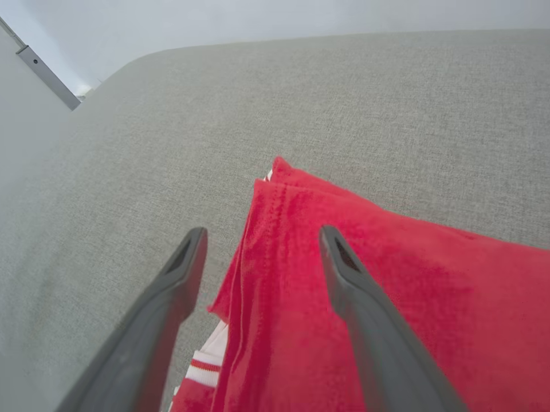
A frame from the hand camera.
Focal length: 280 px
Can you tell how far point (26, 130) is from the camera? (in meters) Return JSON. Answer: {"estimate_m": 0.896}
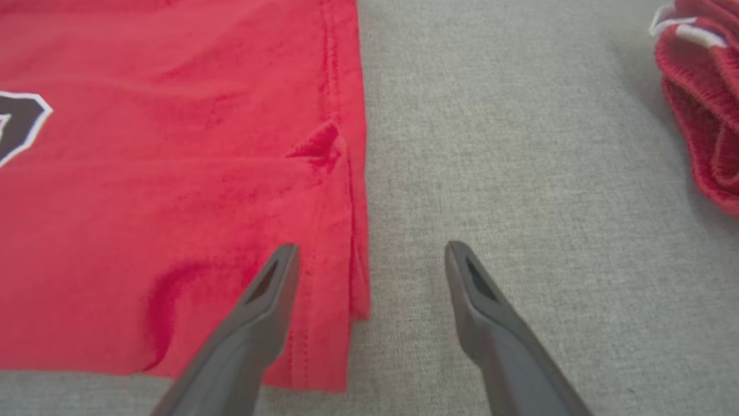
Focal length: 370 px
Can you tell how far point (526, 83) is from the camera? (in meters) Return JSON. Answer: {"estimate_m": 0.200}
